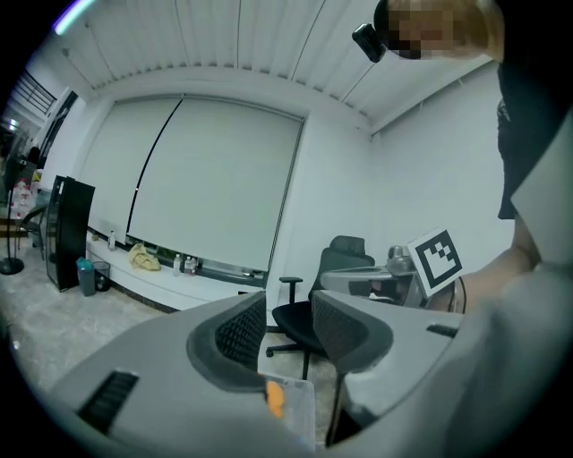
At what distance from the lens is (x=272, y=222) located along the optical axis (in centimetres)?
137.3

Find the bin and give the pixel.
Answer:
(301, 407)

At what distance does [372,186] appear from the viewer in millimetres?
1511

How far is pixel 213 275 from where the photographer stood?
4.326 ft

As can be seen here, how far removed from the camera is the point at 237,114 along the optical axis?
129.2 cm

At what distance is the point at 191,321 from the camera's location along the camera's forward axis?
0.056 metres

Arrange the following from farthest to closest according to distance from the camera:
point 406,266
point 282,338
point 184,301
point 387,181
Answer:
point 387,181, point 282,338, point 184,301, point 406,266

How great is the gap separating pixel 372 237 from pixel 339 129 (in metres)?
1.399

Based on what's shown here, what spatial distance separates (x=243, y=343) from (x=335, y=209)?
1.413m

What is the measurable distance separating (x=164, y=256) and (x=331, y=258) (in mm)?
1833

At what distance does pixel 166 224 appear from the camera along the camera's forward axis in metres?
1.102

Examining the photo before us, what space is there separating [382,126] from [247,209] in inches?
79.99

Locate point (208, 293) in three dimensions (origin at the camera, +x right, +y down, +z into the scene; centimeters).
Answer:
(-71.3, 60.1, 103.7)

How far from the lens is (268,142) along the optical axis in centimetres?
137.7

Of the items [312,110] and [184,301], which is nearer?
[184,301]

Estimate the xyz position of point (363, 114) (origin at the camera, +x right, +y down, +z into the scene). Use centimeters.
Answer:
(106.7, -159.6, 144.8)

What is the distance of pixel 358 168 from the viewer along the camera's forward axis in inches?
57.72

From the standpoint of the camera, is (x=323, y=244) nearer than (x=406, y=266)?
No
